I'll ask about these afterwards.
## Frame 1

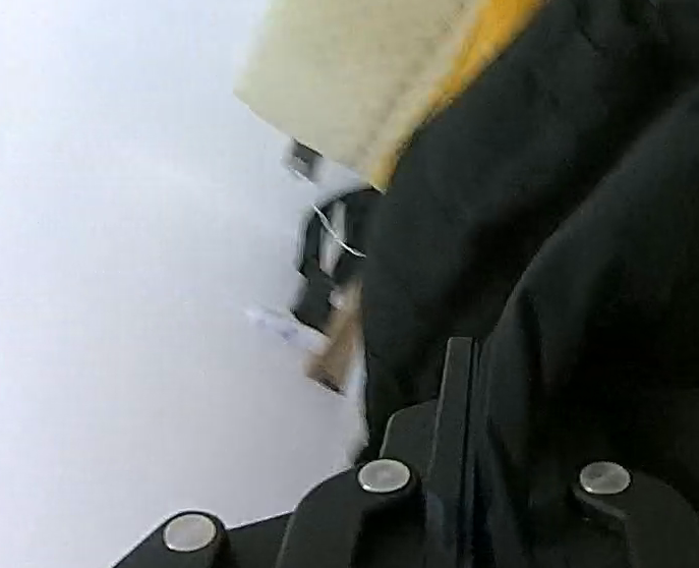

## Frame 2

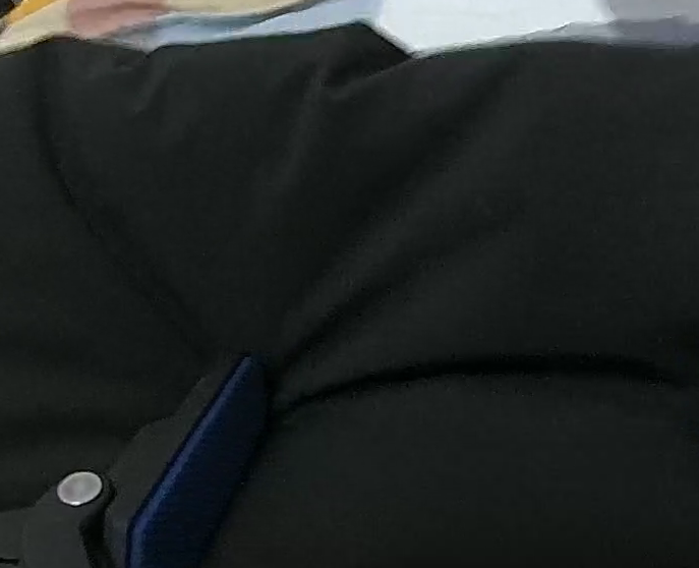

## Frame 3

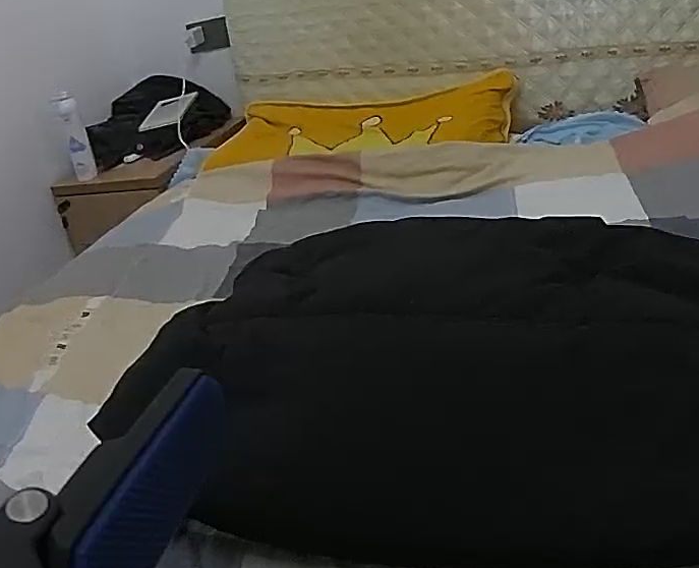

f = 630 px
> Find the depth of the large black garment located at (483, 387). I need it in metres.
roughly 0.40 meters
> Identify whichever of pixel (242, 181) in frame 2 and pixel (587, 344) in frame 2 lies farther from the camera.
pixel (242, 181) in frame 2
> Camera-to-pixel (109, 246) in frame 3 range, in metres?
roughly 1.10 meters
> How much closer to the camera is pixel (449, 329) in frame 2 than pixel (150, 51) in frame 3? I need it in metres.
1.58 meters
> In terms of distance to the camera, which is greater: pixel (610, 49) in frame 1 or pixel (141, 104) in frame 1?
pixel (141, 104) in frame 1
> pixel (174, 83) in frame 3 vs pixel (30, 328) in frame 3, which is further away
pixel (174, 83) in frame 3
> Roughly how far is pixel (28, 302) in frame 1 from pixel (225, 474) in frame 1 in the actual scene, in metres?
roughly 0.68 meters
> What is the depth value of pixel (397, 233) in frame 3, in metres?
roughly 0.55 meters
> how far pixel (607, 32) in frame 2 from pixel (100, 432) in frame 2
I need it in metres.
roughly 0.39 meters
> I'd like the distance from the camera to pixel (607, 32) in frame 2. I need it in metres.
roughly 0.38 meters
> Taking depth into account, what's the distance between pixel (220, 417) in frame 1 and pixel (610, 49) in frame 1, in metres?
roughly 1.43 meters
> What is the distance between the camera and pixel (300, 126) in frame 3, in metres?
roughly 1.28 meters
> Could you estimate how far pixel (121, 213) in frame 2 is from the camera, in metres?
roughly 0.14 meters
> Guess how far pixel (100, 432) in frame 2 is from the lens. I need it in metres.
roughly 0.13 meters
